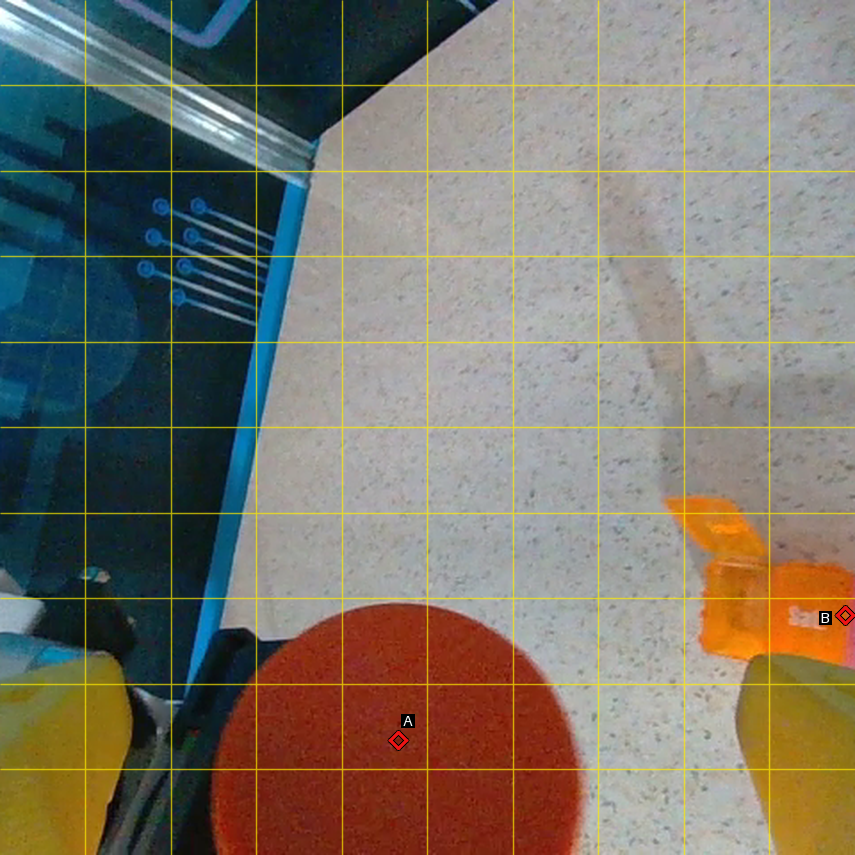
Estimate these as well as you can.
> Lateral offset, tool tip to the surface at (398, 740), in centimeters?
left by 0.4
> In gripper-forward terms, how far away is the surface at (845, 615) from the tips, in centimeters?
12.0
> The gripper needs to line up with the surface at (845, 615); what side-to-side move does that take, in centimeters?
right by 14.6
